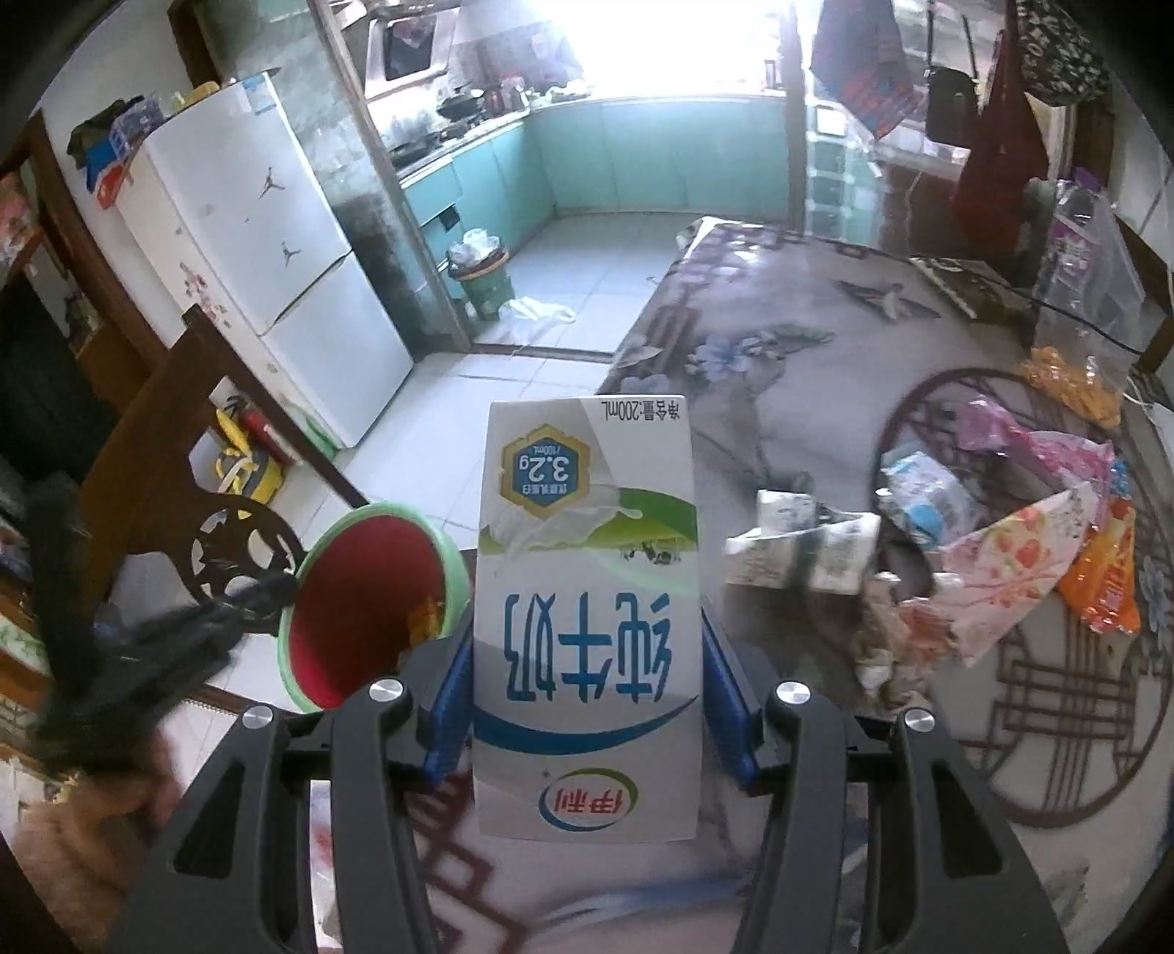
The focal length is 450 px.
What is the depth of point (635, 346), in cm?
41.3
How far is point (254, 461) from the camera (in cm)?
146.0
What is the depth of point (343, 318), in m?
1.365
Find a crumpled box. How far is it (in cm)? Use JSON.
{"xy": [807, 550], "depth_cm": 22.1}
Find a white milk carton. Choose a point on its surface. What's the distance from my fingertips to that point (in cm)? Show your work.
Where the fingertips would meet: pixel (592, 618), depth ≈ 12.9 cm
White milk carton: pixel (583, 610), depth ≈ 9.5 cm
Ahead = object depth - fingertip depth = 9.5 - 12.9 = -3.4 cm
Right of the fingertips ≈ -0.2 cm
Down from the fingertips ≈ -1.2 cm
Distance = √(ahead² + right² + down²) = √((-3.4)² + (-0.2)² + (-1.2)²) = 3.6 cm
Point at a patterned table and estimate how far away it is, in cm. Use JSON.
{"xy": [770, 351], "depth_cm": 37.8}
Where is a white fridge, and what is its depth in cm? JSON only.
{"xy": [271, 256], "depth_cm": 101.0}
